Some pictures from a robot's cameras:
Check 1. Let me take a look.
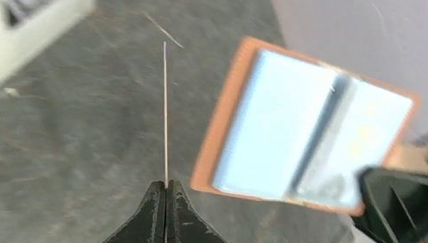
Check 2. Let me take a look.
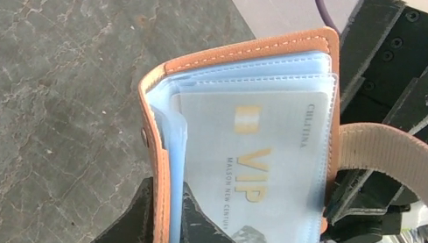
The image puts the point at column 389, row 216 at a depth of 40.0 centimeters.
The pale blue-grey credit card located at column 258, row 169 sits 14.6 centimeters from the camera.
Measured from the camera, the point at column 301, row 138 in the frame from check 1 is 25.9 centimeters away.
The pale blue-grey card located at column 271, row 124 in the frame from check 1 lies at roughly 24.6 centimeters from the camera.
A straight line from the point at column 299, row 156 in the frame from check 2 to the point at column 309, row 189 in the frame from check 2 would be 1.7 centimeters long.
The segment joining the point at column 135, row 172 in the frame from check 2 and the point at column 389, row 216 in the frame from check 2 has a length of 26.1 centimeters.
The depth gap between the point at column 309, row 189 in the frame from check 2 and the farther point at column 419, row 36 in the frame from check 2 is 5.4 centimeters.
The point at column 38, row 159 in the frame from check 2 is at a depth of 27.2 centimeters.
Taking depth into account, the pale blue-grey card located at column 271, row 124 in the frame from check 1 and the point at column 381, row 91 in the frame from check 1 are 8.4 centimeters apart.
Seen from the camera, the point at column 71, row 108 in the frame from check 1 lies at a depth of 31.7 centimeters.
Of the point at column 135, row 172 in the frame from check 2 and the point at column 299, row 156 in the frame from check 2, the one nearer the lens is the point at column 299, row 156 in the frame from check 2.
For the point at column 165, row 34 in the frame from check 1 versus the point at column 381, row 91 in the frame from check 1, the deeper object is the point at column 165, row 34 in the frame from check 1.
